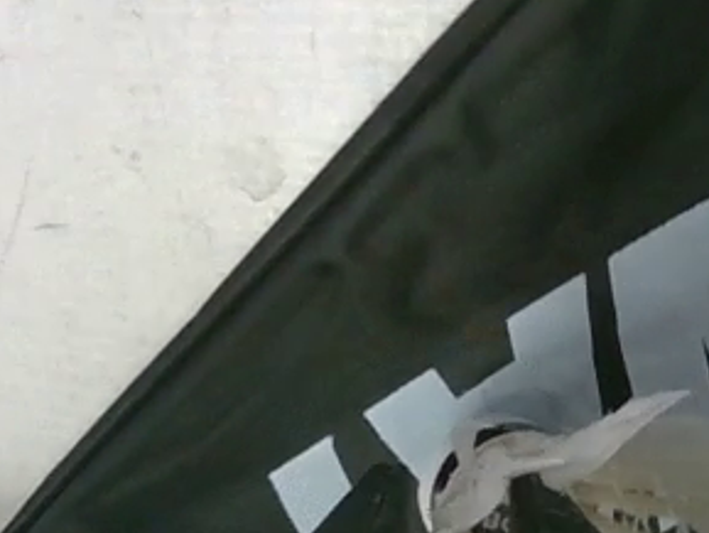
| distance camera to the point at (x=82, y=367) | 0.218 m |
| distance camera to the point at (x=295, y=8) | 0.168 m |
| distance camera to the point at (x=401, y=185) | 0.170 m |
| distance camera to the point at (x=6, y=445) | 0.237 m |
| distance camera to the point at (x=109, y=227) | 0.200 m |
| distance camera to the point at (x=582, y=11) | 0.149 m |
